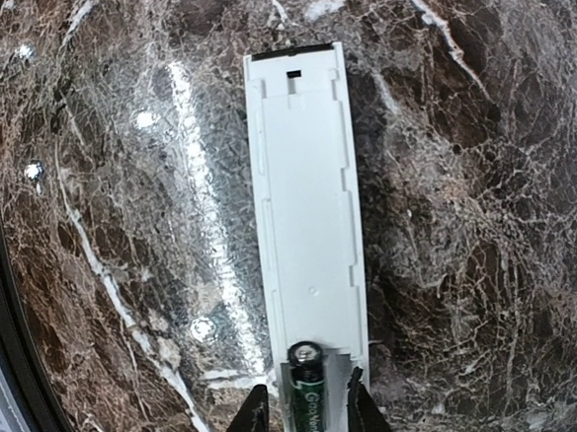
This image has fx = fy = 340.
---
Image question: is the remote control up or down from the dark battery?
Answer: up
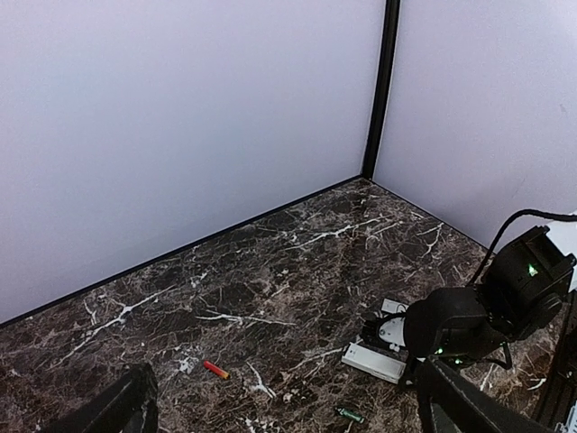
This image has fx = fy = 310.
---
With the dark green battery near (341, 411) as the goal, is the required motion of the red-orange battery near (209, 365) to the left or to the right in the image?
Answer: right
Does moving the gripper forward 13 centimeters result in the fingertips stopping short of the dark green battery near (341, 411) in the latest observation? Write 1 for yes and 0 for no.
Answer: 1
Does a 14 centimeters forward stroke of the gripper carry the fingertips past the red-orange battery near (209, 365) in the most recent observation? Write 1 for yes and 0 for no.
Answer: 0
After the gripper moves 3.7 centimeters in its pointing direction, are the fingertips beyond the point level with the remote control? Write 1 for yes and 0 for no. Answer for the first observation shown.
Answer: 1
